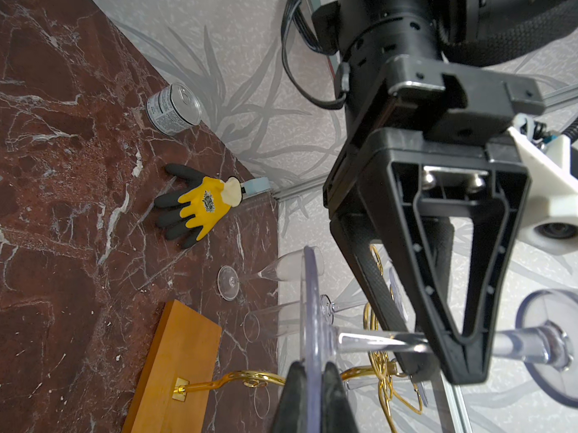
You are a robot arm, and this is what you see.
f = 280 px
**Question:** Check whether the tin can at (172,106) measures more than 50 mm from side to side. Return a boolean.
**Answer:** true

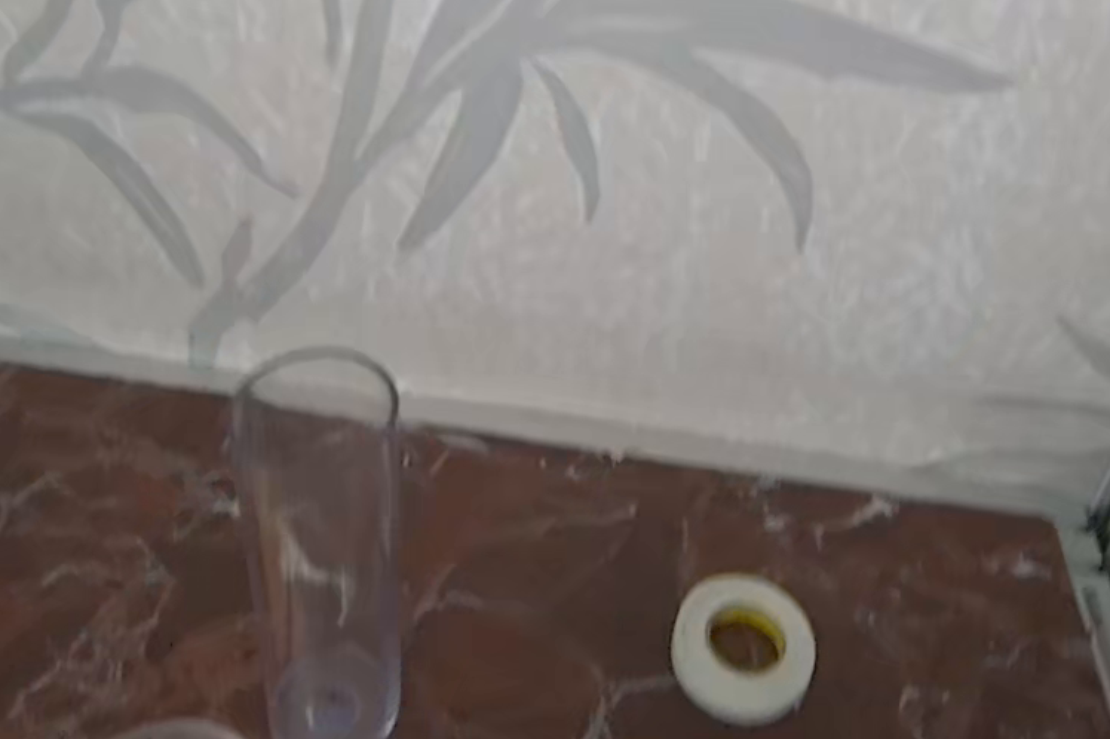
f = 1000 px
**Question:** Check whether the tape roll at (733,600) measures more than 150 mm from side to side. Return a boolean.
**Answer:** false

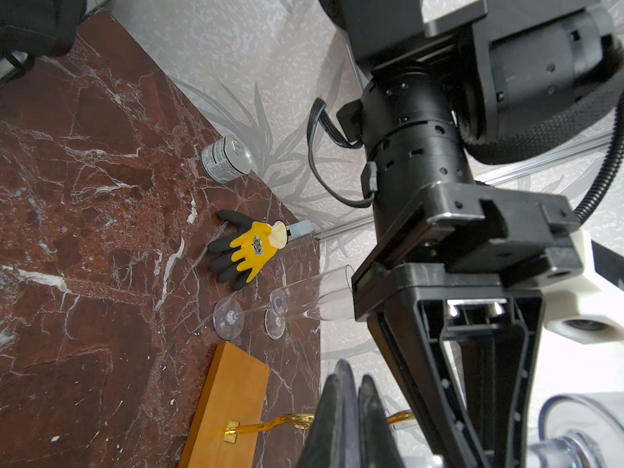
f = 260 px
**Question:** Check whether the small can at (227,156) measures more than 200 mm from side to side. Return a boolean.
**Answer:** false

